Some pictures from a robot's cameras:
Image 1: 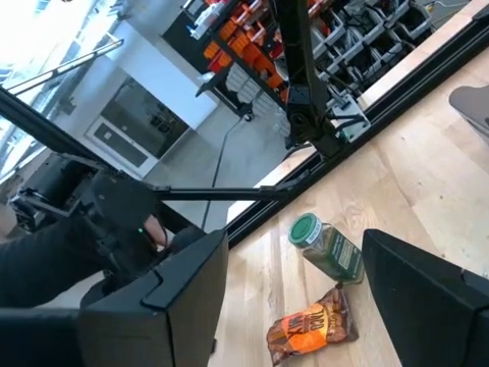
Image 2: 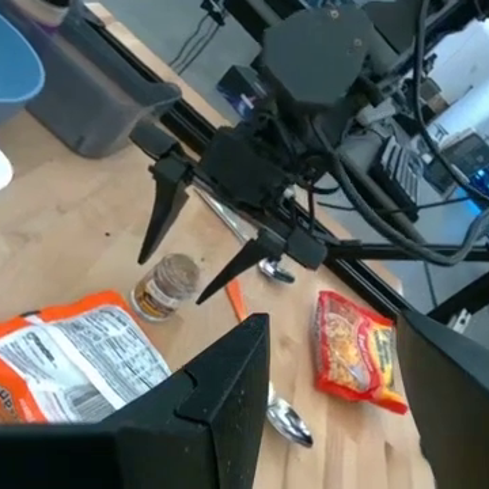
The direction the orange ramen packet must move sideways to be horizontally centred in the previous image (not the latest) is left.
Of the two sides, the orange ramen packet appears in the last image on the left.
